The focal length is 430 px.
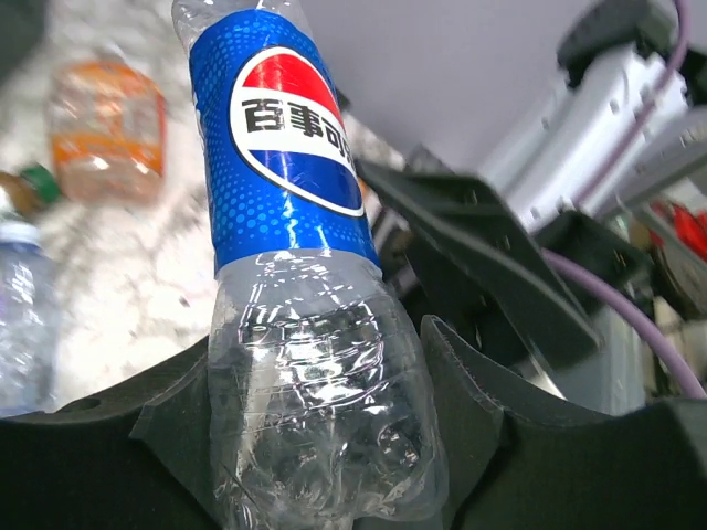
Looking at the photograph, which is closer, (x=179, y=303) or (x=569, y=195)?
(x=569, y=195)

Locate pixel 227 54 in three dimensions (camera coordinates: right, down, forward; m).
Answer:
(-0.035, -0.058, 0.116)

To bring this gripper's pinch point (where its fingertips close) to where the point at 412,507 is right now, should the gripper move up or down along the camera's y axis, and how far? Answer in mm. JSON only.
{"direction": "down", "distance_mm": 32}

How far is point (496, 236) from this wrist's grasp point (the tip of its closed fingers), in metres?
0.09

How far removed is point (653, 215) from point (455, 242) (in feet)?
4.16

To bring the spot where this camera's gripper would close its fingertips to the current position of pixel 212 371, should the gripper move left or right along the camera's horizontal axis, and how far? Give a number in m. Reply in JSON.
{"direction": "left", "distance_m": 0.026}

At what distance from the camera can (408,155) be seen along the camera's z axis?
80.5 centimetres

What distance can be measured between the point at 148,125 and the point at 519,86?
0.53m

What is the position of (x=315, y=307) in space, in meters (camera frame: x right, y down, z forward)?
(-0.009, 0.008, 0.096)

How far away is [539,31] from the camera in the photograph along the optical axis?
59.6 cm

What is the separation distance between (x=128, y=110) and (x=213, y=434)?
18.40 inches

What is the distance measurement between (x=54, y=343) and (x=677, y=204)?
4.902 feet

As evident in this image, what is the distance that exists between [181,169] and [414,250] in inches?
15.80

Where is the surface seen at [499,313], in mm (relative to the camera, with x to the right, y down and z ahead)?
(71, 21, 214)

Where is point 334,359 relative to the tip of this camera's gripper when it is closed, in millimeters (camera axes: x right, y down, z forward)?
(2, 0, -56)

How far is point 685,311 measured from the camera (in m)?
1.44

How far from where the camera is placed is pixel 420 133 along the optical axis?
771 millimetres

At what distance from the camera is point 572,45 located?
371 mm

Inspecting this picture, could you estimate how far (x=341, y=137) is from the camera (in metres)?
0.13

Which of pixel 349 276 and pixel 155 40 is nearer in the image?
pixel 349 276

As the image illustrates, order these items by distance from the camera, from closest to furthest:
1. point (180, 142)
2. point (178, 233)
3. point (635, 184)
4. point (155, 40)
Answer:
point (178, 233), point (180, 142), point (155, 40), point (635, 184)

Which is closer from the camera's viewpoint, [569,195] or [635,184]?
[569,195]

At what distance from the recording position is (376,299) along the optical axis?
104 mm

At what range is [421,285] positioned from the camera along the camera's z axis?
241 mm

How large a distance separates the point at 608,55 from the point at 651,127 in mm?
64

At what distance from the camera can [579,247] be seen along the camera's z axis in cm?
25.0

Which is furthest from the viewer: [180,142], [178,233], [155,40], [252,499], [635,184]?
[635,184]
